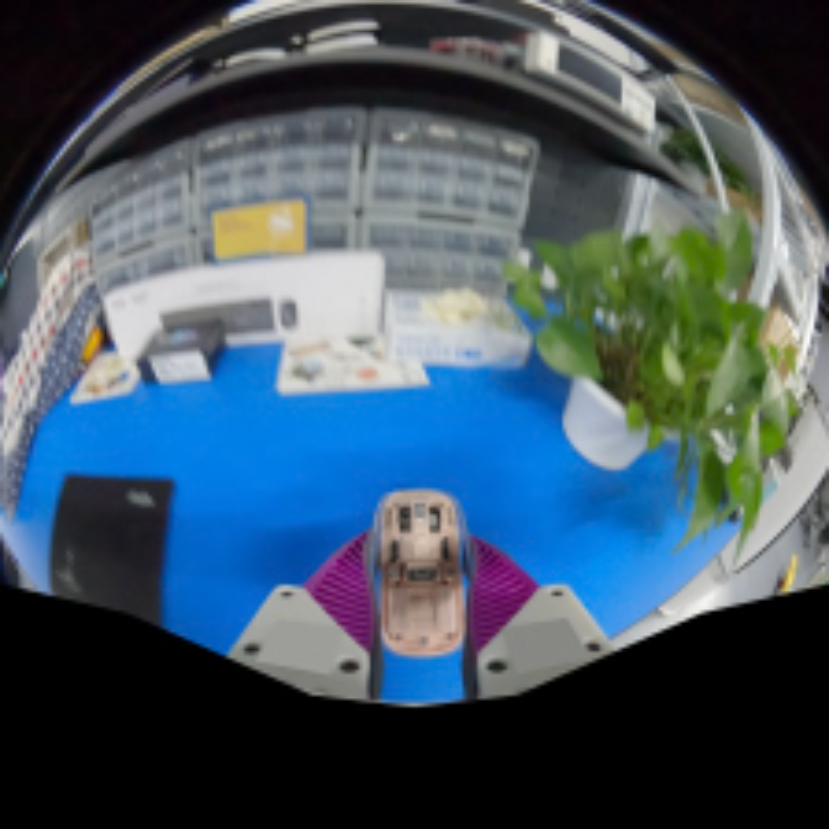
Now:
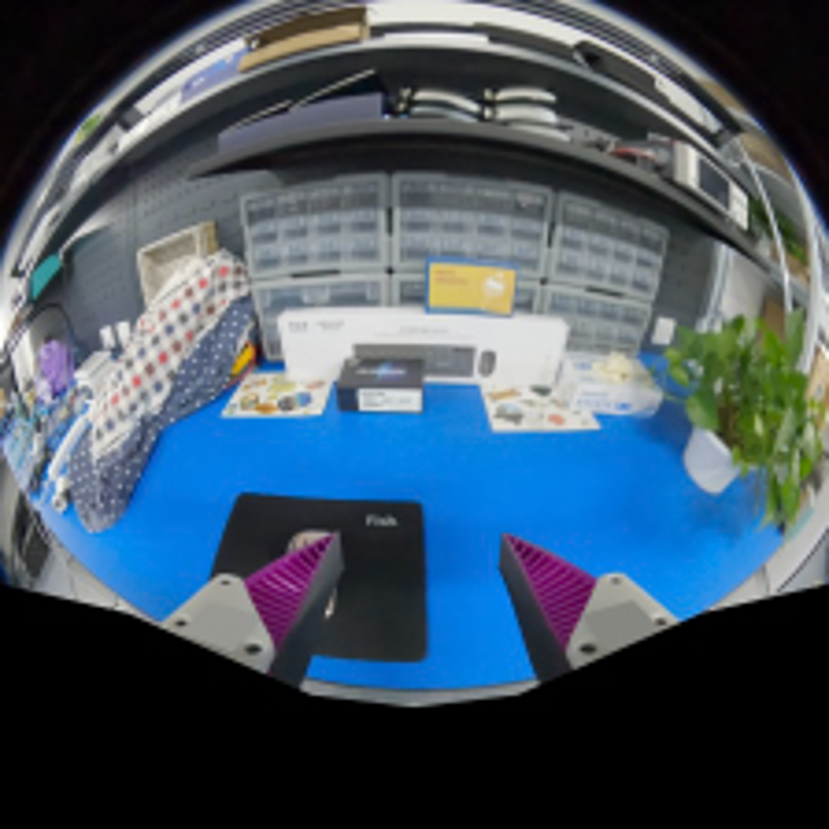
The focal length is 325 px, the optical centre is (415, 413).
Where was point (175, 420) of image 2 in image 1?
[47, 411]
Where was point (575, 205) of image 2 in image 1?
[396, 121]
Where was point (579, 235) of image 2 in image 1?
[403, 154]
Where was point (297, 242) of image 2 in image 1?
[125, 223]
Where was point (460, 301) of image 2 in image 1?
[247, 248]
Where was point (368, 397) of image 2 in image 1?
[161, 366]
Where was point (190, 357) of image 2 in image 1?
[51, 349]
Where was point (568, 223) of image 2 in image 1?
[386, 143]
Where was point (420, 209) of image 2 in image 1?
[217, 162]
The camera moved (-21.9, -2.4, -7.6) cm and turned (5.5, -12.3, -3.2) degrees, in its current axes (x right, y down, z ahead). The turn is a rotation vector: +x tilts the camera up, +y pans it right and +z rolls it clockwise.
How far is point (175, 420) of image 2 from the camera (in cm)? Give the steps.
Match in image 1: (47, 411)
Lens distortion: too large to triangulate
Depth ≈ 51.7 cm
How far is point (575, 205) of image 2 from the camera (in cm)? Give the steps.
Match in image 1: (396, 121)
Lens distortion: too large to triangulate
Depth ≈ 43.8 cm
